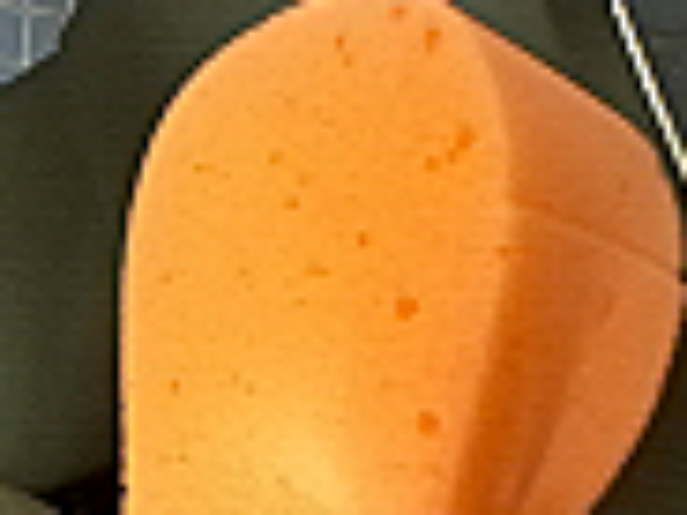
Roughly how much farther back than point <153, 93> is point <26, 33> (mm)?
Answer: Around 339 mm
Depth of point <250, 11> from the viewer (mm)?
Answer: Around 275 mm
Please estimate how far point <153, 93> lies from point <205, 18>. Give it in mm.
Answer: Around 41 mm
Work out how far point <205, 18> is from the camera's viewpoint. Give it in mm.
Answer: Around 284 mm
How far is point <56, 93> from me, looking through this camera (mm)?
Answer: Around 370 mm
